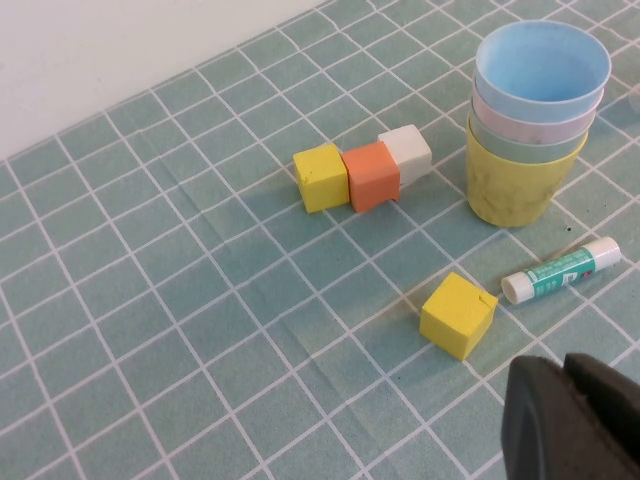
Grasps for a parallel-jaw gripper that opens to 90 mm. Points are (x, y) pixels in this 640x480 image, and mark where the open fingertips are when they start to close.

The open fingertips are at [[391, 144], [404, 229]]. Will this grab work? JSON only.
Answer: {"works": false, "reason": "blocked"}

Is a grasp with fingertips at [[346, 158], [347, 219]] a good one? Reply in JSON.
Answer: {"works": true}

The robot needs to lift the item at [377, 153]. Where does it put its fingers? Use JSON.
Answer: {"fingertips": [[347, 147], [351, 232]]}

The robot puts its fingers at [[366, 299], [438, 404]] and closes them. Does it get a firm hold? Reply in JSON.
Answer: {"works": false, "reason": "misses"}

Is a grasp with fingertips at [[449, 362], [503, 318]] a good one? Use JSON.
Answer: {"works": true}

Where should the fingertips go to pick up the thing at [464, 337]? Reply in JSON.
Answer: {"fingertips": [[419, 300], [494, 348]]}

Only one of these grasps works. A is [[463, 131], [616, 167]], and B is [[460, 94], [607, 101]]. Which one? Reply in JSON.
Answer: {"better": "B", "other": "slips"}

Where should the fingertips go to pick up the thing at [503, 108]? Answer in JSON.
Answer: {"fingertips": [[462, 83], [607, 107]]}

